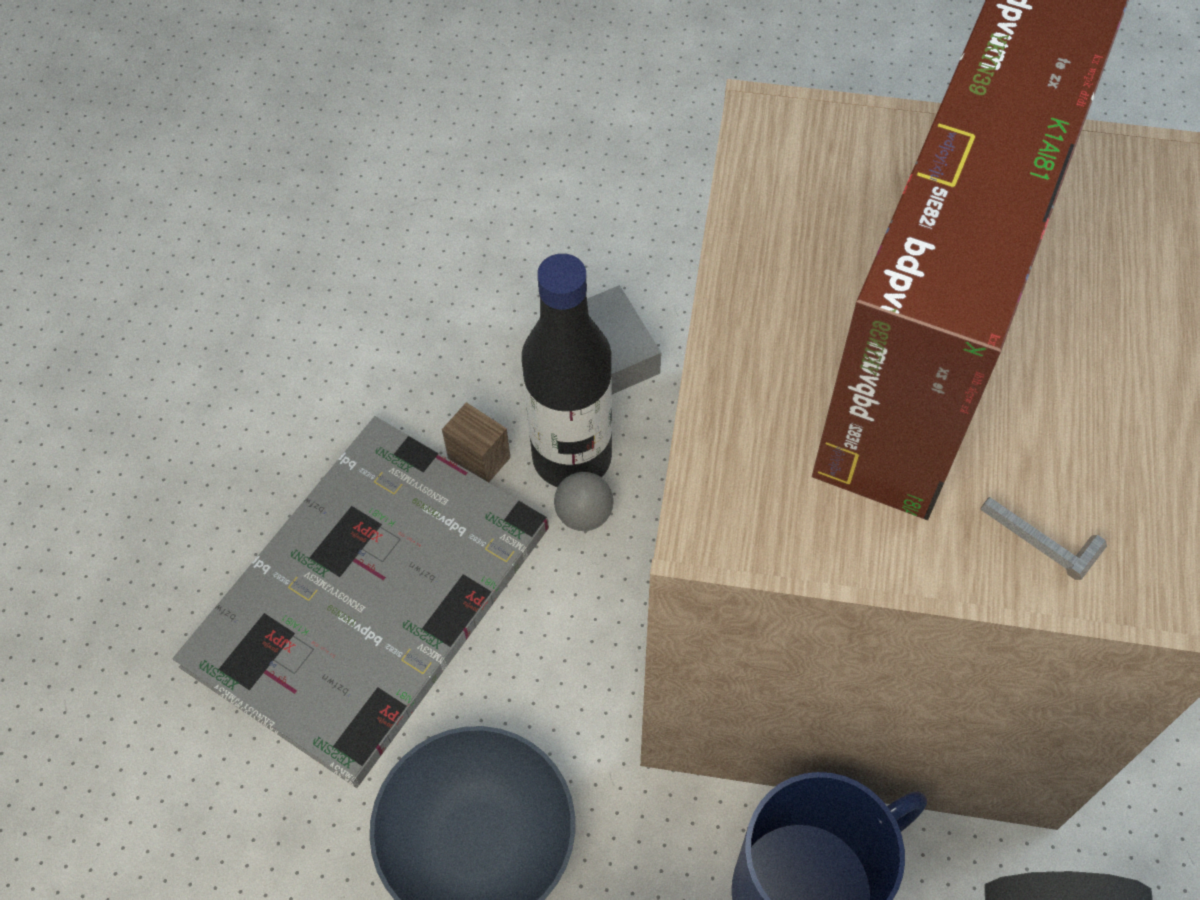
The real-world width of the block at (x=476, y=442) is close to 5 centimeters.
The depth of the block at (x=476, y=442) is 104 centimeters.
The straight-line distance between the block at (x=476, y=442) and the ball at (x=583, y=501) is 9 centimeters.
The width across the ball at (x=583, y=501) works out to 4 centimeters.
